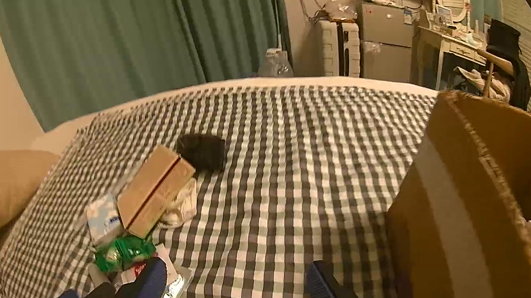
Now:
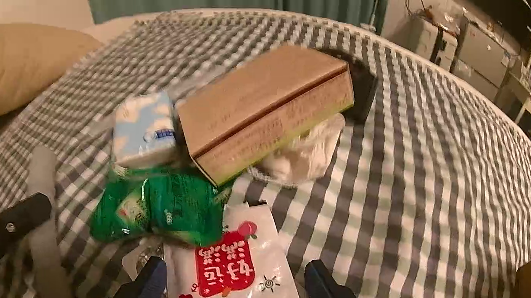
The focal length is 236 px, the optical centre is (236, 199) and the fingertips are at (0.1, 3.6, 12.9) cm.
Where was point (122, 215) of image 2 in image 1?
[110, 259]
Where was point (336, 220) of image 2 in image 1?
[205, 235]
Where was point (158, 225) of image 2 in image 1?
[127, 259]
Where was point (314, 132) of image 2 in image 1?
[179, 195]
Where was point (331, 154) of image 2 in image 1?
[195, 202]
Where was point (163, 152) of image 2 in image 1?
[116, 229]
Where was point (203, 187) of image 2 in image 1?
[138, 239]
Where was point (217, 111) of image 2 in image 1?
[133, 201]
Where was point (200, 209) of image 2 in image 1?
[142, 248]
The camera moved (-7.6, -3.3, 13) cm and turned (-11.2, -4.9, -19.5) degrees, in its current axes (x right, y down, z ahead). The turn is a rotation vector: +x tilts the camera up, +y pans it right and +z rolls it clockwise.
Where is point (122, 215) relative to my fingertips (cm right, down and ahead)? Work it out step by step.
Match in image 1: (110, 259)
Lens distortion: too large to triangulate
Depth by eye ~ 10.9 cm
Right of the camera ~ -5.8 cm
Down from the camera ~ 0.8 cm
From the fingertips = (right, down, depth) - fingertips = (-5.8, 0.8, 10.9) - (0.1, 3.6, 12.9) = (-5.9, -2.8, -2.0) cm
If I closed now, would that point be between the fingertips? no
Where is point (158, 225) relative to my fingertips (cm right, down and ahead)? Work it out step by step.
Match in image 1: (127, 259)
Lens distortion: too large to triangulate
Depth by eye ~ 10.9 cm
Right of the camera ~ -3.8 cm
Down from the camera ~ 1.2 cm
From the fingertips = (right, down, depth) - fingertips = (-3.8, 1.2, 10.9) - (0.1, 3.6, 12.9) = (-3.9, -2.4, -2.0) cm
If I closed now, would that point be between the fingertips? no
